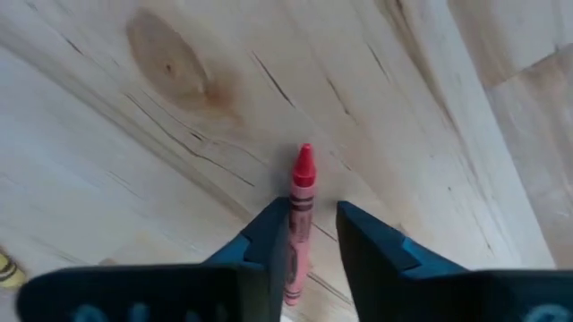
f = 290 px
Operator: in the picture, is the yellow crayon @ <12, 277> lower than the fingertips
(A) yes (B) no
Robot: (A) yes
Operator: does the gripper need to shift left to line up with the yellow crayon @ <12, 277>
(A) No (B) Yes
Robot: (B) Yes
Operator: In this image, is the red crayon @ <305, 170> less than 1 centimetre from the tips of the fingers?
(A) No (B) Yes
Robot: (A) No
